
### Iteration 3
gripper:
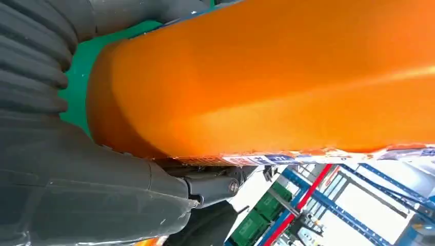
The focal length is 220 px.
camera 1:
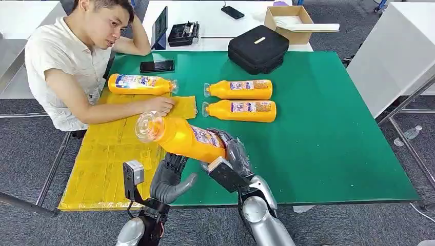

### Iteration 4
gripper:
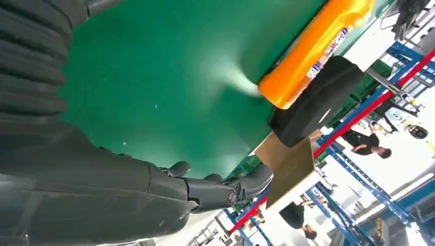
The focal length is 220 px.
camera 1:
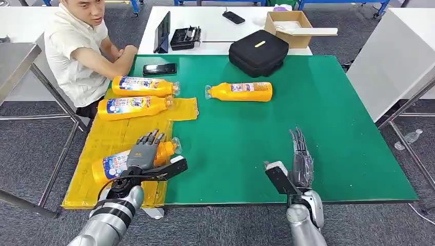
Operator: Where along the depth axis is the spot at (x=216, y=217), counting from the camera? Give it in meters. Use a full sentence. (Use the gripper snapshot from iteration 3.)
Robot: The camera sees the spot at (x=216, y=217) at a depth of 0.66 meters.
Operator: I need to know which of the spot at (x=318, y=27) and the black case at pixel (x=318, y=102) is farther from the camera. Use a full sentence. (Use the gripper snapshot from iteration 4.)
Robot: Given the spot at (x=318, y=27) and the black case at pixel (x=318, y=102), the farther one from the lens is the black case at pixel (x=318, y=102).
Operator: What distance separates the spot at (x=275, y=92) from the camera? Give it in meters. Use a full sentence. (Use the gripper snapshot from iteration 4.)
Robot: The distance from the camera to the spot at (x=275, y=92) comes out to 0.44 meters.
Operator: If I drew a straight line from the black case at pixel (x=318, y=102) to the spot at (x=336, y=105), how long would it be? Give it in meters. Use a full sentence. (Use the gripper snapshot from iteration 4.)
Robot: Measured in 3D, the distance from the black case at pixel (x=318, y=102) to the spot at (x=336, y=105) is 0.13 meters.
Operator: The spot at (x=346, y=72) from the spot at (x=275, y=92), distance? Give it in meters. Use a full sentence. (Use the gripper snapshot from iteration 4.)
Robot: The spot at (x=346, y=72) and the spot at (x=275, y=92) are 0.28 meters apart.
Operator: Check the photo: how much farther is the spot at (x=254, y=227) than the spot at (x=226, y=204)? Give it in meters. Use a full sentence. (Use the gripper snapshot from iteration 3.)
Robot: Along the optical axis, the spot at (x=254, y=227) is offset behind the spot at (x=226, y=204) by 1.78 meters.
